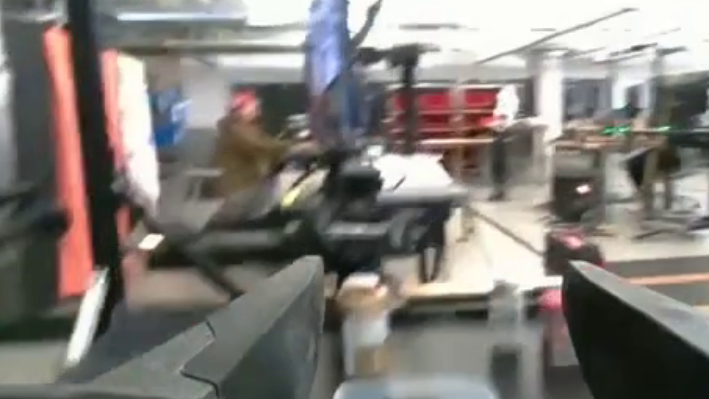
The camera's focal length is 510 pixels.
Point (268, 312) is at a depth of 8.0 cm.
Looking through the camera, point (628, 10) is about 419.3 cm away.
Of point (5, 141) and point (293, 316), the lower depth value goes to point (293, 316).
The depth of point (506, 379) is 61.5 cm.
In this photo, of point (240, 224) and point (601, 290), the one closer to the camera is point (601, 290).
